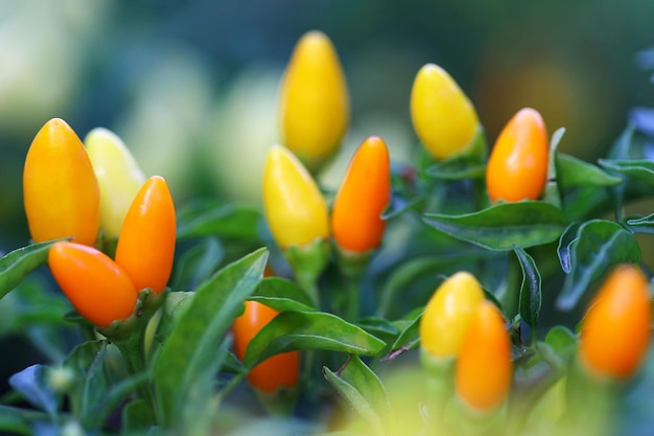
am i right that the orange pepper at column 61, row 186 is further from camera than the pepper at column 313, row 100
No.

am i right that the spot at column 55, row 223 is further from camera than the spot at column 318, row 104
No.

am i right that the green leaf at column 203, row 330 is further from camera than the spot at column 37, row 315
No.

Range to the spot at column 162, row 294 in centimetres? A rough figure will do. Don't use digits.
Twenty-three centimetres.

